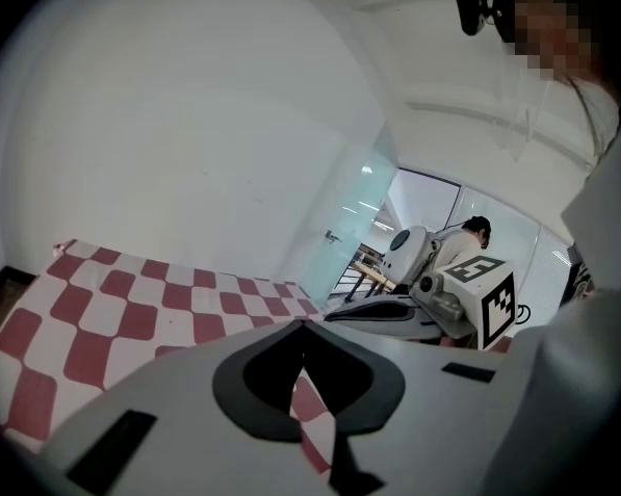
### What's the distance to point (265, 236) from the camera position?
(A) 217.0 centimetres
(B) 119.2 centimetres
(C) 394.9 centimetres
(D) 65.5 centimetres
(B) 119.2 centimetres

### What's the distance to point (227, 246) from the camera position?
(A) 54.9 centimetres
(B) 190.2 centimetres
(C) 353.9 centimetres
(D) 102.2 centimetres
(D) 102.2 centimetres

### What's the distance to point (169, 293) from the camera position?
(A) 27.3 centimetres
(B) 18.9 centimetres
(A) 27.3 centimetres

